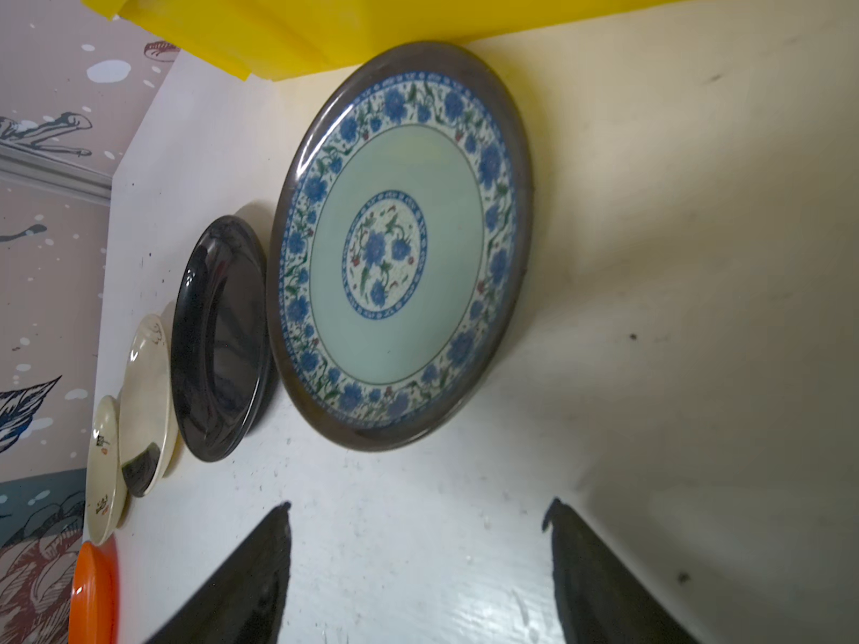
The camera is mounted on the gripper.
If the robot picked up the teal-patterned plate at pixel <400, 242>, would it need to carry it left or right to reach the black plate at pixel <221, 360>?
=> left
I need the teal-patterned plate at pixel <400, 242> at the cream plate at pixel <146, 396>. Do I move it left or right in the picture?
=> left
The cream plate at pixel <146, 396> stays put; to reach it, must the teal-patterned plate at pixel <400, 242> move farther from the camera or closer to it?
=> farther
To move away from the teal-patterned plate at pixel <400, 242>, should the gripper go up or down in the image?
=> down
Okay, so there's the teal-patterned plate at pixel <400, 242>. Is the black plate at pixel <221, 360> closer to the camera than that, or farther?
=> farther
